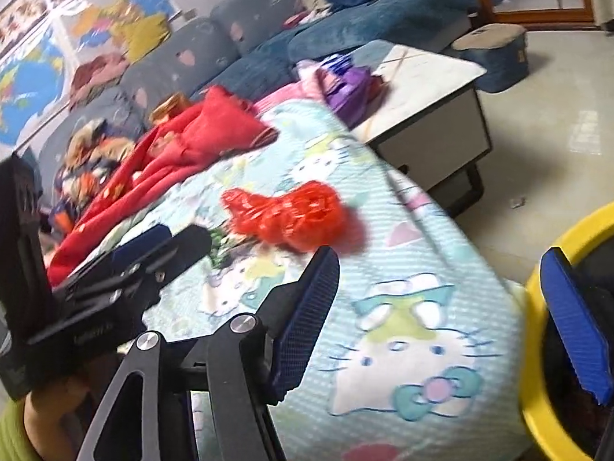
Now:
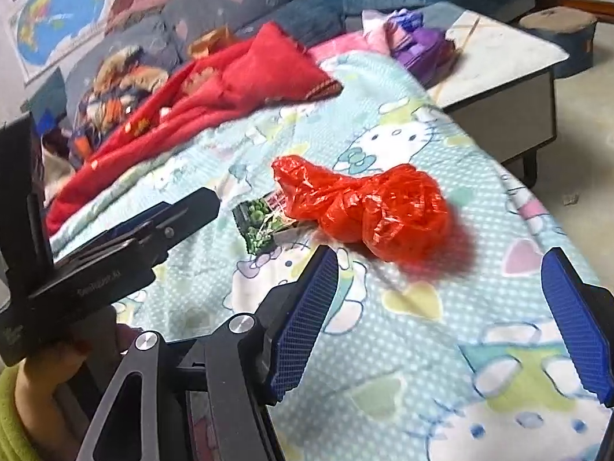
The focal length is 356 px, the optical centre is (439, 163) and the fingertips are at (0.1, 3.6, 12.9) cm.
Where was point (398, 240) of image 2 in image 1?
[302, 232]
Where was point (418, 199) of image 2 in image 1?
[318, 201]
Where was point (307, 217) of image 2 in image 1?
[250, 232]
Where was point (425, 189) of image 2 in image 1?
[324, 194]
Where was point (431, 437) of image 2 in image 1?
[336, 370]
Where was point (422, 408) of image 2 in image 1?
[330, 350]
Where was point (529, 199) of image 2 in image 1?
[418, 194]
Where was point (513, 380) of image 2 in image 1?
[387, 319]
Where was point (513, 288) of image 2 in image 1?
[392, 257]
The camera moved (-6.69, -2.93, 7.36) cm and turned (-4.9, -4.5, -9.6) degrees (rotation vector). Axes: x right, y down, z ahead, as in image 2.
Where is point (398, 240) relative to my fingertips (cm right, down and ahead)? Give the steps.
Match in image 1: (302, 232)
Lens distortion: too large to triangulate
Depth by eye ≈ 19.4 cm
Right of the camera = (x − centre x) × depth ÷ focal length = (398 − 439) × 19.4 ÷ 356 = -2.2 cm
Down from the camera = (y − centre y) × depth ÷ focal length = (240 − 163) × 19.4 ÷ 356 = 4.2 cm
Offset = (right, down, depth) − fingertips = (-2.2, 4.2, 19.4) − (0.1, 3.6, 12.9) = (-2.3, 0.6, 6.5) cm
Would closing now pinch that exact spot? no
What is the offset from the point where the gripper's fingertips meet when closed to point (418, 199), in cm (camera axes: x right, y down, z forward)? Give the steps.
Match in image 1: (318, 201)
Lens distortion: too large to triangulate
Depth by eye ≈ 21.2 cm
Right of the camera = (x − centre x) × depth ÷ focal length = (418 − 439) × 21.2 ÷ 356 = -1.3 cm
Down from the camera = (y − centre y) × depth ÷ focal length = (199 − 163) × 21.2 ÷ 356 = 2.1 cm
Offset = (right, down, depth) − fingertips = (-1.3, 2.1, 21.2) − (0.1, 3.6, 12.9) = (-1.4, -1.5, 8.3) cm
Would closing now pinch that exact spot? no
